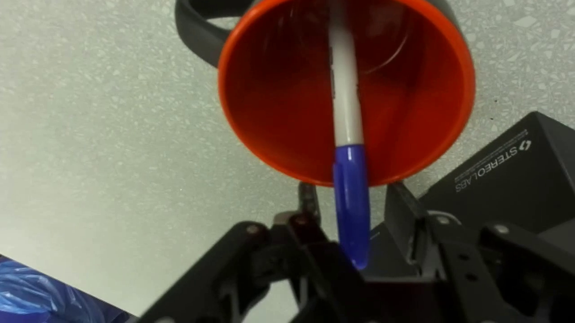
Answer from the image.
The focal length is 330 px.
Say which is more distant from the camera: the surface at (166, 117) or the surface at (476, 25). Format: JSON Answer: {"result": "surface at (166, 117)"}
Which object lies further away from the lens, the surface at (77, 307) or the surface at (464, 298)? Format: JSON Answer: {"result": "surface at (77, 307)"}
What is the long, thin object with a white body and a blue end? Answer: A marker pen
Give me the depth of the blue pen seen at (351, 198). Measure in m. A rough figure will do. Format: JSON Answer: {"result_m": 0.13}
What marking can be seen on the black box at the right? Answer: It has the word STEREOLABS and a small logo printed in white.
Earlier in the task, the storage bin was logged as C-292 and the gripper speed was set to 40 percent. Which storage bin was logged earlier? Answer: The storage bin was logged as C-292.
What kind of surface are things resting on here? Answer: A light grey speckled surface
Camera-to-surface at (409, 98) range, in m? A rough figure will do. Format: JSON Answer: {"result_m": 0.15}
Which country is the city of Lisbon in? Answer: Lisbon is in Portugal.
